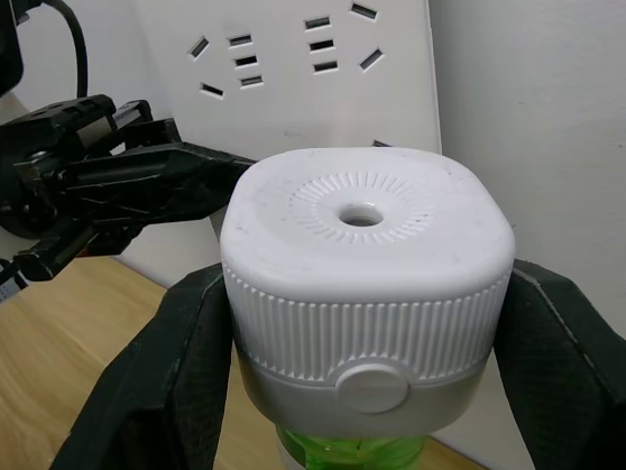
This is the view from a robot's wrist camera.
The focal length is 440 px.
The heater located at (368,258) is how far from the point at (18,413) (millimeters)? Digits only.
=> 464
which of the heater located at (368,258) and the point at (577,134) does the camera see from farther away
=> point at (577,134)
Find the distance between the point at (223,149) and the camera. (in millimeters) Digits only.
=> 153
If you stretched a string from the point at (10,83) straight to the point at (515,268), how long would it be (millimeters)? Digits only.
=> 186
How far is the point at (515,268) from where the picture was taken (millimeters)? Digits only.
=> 87
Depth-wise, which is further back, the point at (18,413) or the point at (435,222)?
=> point at (18,413)
